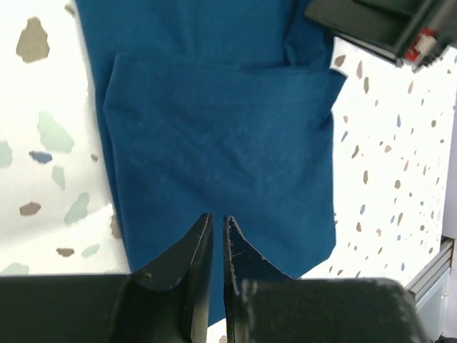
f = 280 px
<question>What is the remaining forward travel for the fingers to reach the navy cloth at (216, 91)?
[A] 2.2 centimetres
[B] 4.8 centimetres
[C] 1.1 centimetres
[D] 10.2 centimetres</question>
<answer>[D]</answer>
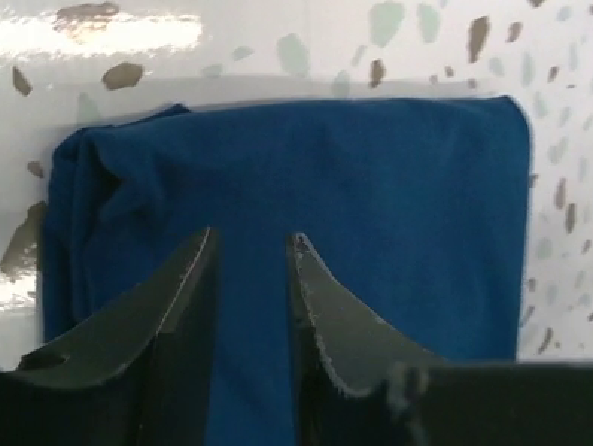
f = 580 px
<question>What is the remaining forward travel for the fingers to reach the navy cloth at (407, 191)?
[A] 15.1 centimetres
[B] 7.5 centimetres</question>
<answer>[B]</answer>
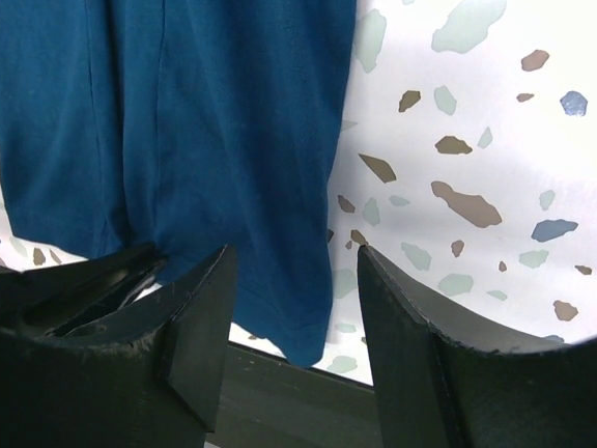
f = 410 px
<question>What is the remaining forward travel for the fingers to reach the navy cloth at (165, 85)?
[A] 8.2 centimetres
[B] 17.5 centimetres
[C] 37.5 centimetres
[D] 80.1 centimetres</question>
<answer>[A]</answer>
